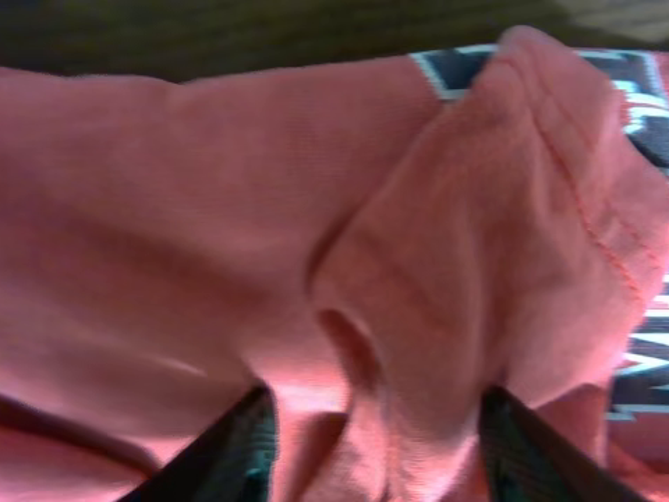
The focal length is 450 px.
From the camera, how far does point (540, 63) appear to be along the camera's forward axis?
0.08 metres

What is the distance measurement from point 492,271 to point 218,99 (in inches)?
2.37

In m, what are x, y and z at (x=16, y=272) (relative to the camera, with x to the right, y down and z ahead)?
(-0.057, 0.004, 0.087)

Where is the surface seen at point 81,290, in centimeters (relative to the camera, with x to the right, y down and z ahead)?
(-4.6, 0.7, 8.8)

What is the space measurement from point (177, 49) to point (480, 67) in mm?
56

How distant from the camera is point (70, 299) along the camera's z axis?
8.8 centimetres

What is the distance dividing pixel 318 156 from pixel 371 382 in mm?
46

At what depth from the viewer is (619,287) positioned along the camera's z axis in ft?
0.27

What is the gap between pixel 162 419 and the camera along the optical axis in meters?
0.10

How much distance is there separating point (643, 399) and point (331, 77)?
0.10 metres

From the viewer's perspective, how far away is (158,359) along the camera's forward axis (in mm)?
91

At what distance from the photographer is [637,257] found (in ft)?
0.27

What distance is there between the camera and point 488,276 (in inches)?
3.35

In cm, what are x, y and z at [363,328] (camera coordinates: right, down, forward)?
(0.6, 1.5, 8.8)

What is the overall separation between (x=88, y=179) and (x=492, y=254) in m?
0.07

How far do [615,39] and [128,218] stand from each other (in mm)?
98

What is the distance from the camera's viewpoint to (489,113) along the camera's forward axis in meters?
0.08

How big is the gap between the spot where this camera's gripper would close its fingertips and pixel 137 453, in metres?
0.05

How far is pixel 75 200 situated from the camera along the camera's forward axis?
8.6 centimetres

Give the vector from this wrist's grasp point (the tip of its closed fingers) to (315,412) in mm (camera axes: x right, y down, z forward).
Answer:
(-12, 0, 2)

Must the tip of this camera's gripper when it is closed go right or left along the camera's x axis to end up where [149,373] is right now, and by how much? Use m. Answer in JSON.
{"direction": "left", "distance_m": 0.044}
